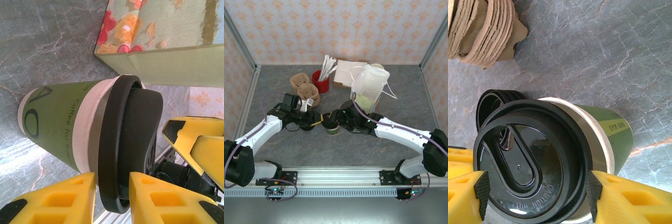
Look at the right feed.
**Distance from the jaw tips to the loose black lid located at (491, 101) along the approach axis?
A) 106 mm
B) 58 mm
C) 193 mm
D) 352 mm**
C) 193 mm

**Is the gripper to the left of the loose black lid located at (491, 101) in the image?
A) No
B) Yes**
A) No

